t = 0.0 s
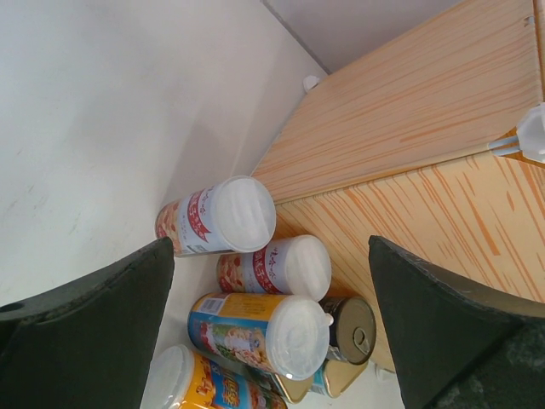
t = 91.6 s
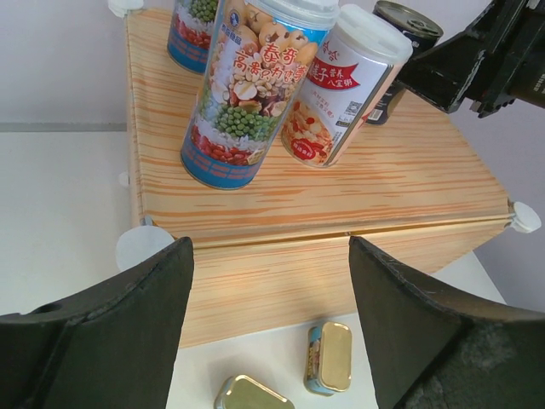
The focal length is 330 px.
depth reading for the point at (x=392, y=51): 9 inches.
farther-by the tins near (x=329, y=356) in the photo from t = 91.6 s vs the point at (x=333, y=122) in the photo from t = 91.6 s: 8 inches.
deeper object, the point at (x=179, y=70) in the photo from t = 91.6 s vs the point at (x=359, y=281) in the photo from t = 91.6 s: The point at (x=179, y=70) in the photo from t = 91.6 s.
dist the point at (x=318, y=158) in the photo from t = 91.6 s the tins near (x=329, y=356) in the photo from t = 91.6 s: 13 inches.
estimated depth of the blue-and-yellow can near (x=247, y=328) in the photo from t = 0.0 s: 11 inches.
